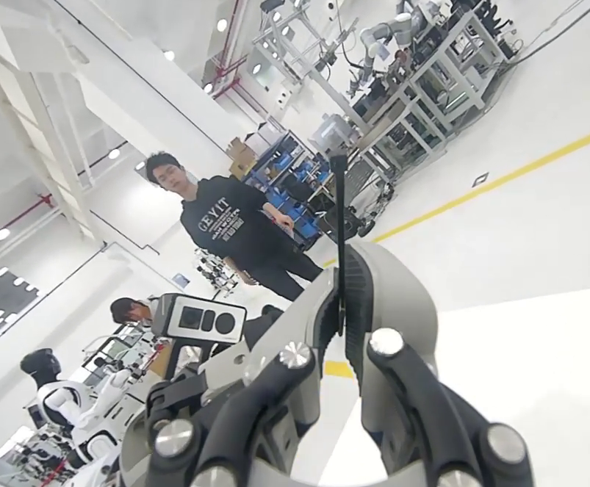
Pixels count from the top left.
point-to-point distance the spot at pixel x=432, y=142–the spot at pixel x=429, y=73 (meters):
0.76
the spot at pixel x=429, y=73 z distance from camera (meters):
3.72
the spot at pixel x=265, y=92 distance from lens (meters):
8.51
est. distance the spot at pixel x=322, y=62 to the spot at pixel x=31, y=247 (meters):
7.30
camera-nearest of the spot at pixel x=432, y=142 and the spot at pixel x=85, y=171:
spot at pixel x=432, y=142
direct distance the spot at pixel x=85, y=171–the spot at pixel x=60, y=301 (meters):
2.85
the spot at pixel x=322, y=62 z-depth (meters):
4.36
